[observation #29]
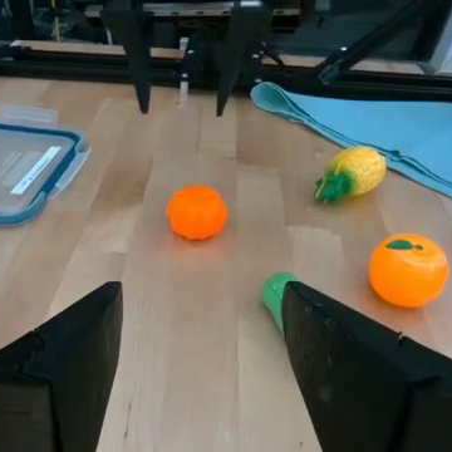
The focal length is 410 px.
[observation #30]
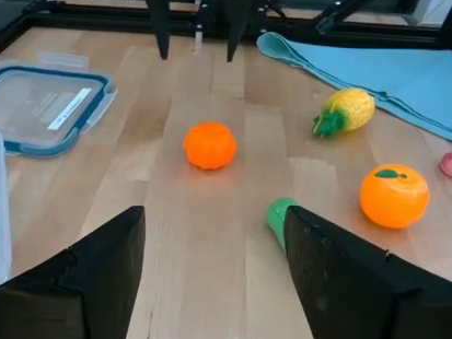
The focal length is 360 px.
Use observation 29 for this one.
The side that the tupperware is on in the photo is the left.
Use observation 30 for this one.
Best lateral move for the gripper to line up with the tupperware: left.
